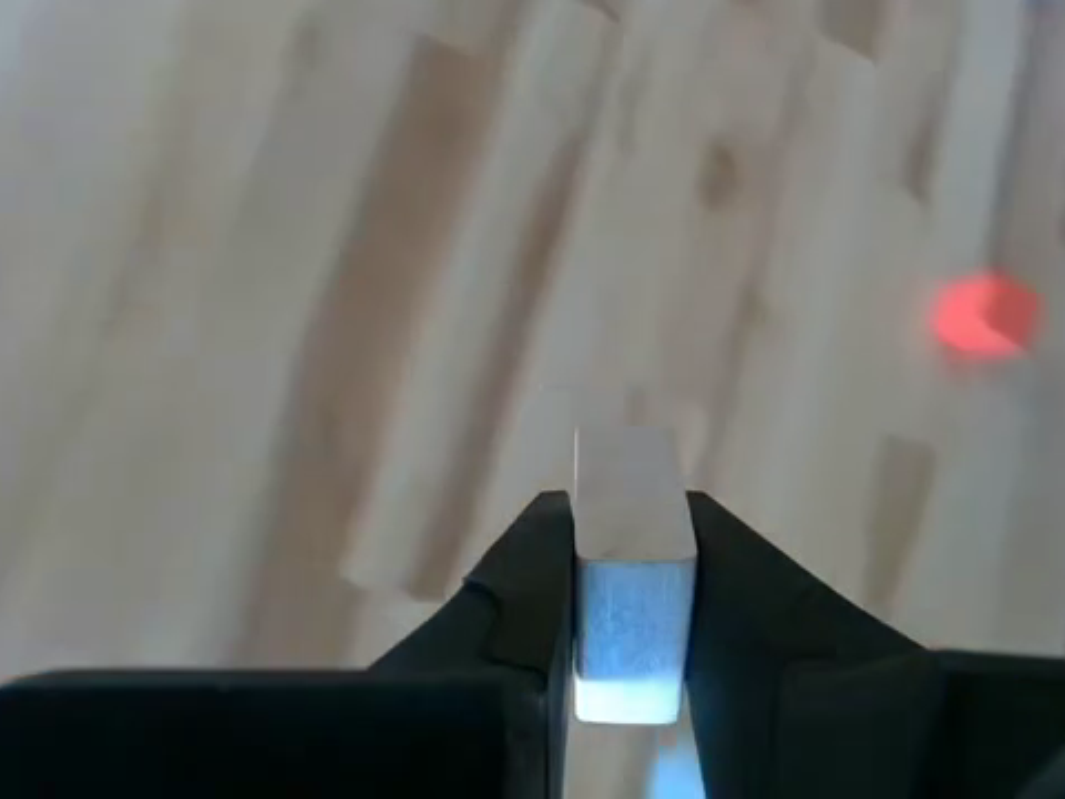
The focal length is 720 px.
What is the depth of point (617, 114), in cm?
33.6
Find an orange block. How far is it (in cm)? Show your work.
Position in the image: (988, 302)
Opposite edges: (985, 274), (985, 358)
Apparent size = 358 - 274 = 84 px
Physical size ≈ 4.2 cm
Depth = focal length * physical size / apparent size = 720 * 4.2 / 84 = 36.0 cm
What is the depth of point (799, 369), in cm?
34.8
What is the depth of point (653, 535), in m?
0.088
